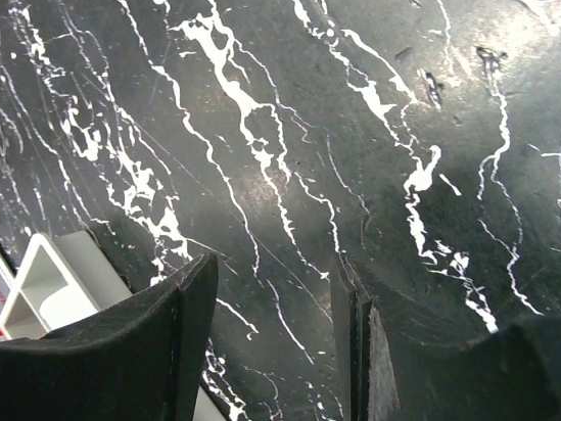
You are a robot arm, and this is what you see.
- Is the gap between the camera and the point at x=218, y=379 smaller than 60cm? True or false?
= true
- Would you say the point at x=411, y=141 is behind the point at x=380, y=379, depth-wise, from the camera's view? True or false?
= true
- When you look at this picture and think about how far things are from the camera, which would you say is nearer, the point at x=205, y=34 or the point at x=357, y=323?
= point at x=357, y=323
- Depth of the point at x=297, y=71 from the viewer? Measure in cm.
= 18.8
